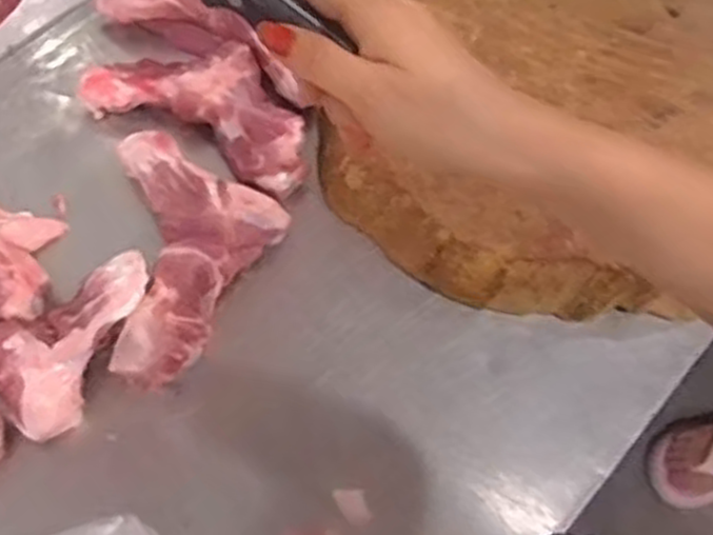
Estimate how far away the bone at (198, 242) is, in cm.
86.6
